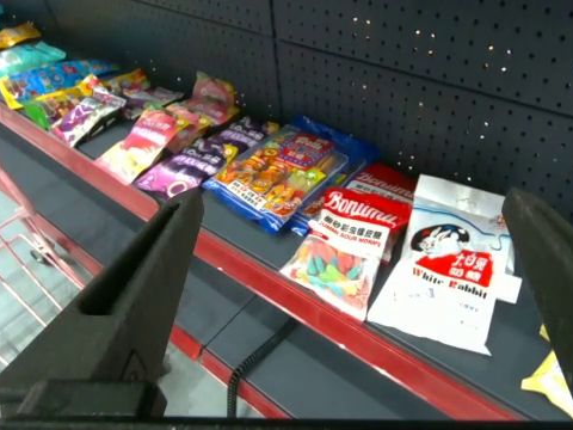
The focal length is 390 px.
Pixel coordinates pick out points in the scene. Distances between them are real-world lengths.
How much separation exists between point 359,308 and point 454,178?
11.39 inches

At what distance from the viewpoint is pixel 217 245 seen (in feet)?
1.900

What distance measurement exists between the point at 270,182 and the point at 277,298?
0.593 feet

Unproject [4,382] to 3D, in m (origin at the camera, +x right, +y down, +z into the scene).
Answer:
(-0.046, 0.028, 0.069)

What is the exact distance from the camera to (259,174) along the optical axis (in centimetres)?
62.5

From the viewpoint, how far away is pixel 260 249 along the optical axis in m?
0.558

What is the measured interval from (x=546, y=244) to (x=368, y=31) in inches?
21.23

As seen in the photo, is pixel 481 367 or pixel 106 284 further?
pixel 481 367

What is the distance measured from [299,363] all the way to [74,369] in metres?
0.833

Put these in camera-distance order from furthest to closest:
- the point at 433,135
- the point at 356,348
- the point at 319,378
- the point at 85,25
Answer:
the point at 85,25 > the point at 319,378 > the point at 433,135 > the point at 356,348

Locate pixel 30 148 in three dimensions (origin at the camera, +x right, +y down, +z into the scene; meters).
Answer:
(-0.919, -0.239, 1.512)

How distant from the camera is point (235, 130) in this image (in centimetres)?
76.5

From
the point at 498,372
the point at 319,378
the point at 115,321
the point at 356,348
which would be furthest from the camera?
the point at 319,378

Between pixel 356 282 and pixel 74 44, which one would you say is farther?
pixel 74 44

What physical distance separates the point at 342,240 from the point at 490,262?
0.604ft

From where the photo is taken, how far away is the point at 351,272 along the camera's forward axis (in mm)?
493

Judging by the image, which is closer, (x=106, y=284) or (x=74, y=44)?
(x=106, y=284)

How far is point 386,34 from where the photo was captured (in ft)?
1.785

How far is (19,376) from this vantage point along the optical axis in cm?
7.0

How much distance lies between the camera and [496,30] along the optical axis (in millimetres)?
453

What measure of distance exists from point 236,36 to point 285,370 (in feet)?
2.223

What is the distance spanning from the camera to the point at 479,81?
1.641 feet

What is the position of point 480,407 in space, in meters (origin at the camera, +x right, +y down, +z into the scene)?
(0.208, 0.206, 0.399)
